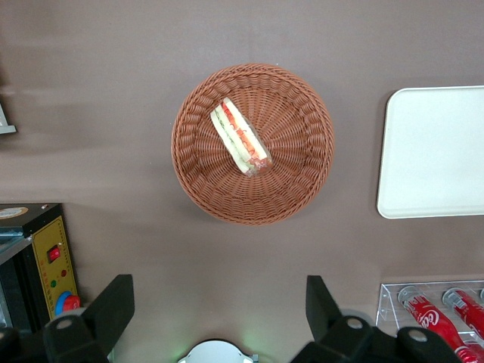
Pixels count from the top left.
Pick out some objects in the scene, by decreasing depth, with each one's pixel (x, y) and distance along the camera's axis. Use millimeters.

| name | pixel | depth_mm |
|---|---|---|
| clear plastic bin | [392, 316] | 700 |
| red cola bottle | [457, 300] | 652 |
| white tray | [432, 159] | 594 |
| brown wicker basket | [290, 118] | 553 |
| white plastic part | [4, 128] | 535 |
| black and yellow machine | [38, 279] | 529 |
| wrapped sandwich | [238, 135] | 480 |

